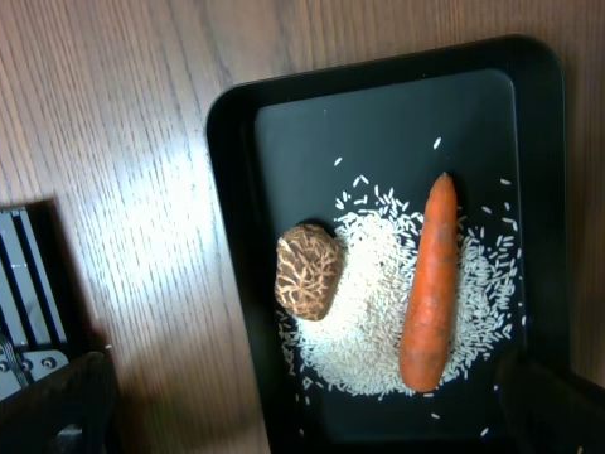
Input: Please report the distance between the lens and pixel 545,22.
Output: About 22.7 cm from the camera.
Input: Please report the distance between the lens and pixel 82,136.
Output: About 28.4 cm from the camera.
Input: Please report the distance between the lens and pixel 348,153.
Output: About 25.6 cm from the camera.
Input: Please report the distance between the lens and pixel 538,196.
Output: About 23.1 cm from the camera.
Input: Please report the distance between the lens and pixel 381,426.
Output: About 30.0 cm from the camera.
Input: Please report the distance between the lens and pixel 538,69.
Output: About 21.0 cm from the camera.
